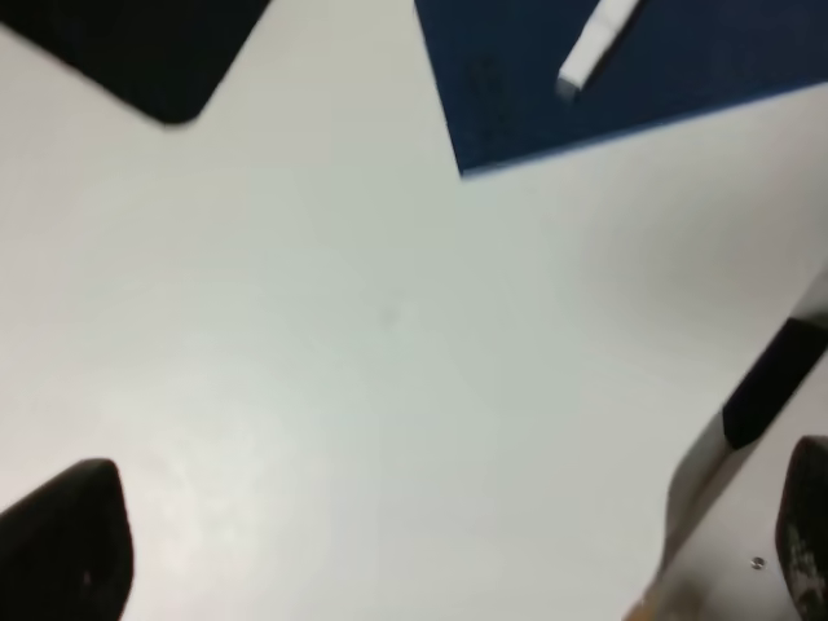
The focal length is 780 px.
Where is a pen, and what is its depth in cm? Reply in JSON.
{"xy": [598, 45], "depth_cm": 39.5}
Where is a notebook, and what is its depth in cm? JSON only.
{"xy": [622, 64], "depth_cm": 40.1}
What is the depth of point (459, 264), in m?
0.41
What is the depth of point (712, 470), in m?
0.40
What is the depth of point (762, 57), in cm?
39.7
